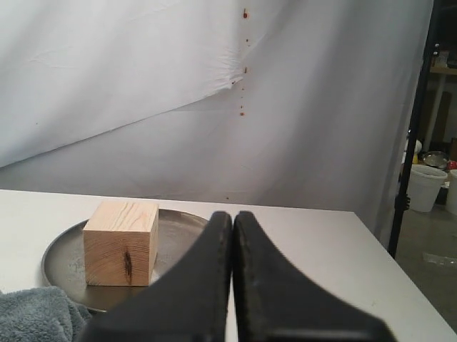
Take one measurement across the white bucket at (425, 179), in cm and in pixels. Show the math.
Real size ≈ 40.2 cm
Edges: (419, 211), (430, 166)
Size in pixels = √((430 − 419)² + (211 − 166)²) = 46 px
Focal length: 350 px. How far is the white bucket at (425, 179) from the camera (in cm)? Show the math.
Distance from the camera = focal length × real size / size in pixels = 350 × 40.2 / 46 = 305.9 cm
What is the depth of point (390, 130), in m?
1.013
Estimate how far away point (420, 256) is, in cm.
219.2
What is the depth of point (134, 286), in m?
0.457
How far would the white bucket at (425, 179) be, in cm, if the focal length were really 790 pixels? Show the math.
Distance from the camera = focal length × real size / size in pixels = 790 × 40.2 / 46 = 690.4 cm
